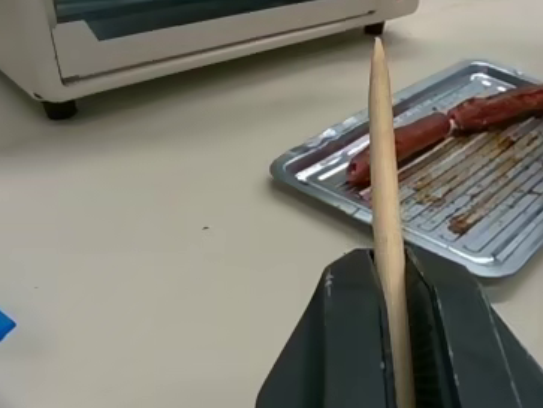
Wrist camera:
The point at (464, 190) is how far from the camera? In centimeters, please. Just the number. 30.3
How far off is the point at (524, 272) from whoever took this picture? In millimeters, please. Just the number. 251
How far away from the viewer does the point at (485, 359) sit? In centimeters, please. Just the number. 6.4
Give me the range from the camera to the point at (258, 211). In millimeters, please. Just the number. 293
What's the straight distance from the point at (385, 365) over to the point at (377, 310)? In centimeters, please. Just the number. 0.9
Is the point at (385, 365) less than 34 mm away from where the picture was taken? no
